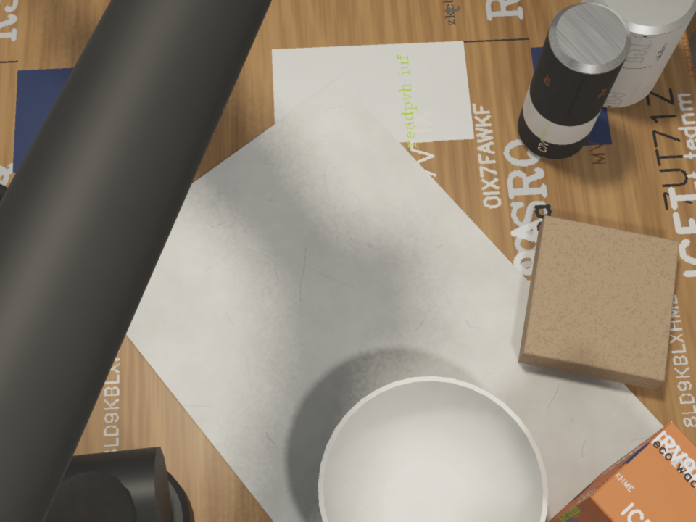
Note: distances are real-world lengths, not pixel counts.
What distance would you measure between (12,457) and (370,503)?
0.46m

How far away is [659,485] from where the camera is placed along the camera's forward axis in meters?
0.58

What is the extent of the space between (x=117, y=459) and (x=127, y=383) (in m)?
0.14

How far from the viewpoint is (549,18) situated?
2.837 ft

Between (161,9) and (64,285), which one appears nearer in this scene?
(64,285)

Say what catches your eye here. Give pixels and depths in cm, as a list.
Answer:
- can [573, 79]: 71.0 cm

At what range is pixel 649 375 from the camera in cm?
73.7

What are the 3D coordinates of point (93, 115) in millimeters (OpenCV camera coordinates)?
(-78, -44, 337)

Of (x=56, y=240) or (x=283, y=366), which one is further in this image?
(x=283, y=366)

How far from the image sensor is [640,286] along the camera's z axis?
759 mm

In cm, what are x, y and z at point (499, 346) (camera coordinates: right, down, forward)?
(10.6, 6.0, 76.9)

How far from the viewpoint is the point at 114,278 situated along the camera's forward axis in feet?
1.05

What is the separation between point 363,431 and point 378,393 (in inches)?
1.42

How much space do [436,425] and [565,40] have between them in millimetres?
263

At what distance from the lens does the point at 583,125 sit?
2.527 feet

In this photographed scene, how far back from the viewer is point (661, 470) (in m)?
0.58

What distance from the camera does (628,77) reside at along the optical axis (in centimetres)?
79.1

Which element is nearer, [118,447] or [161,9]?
[161,9]
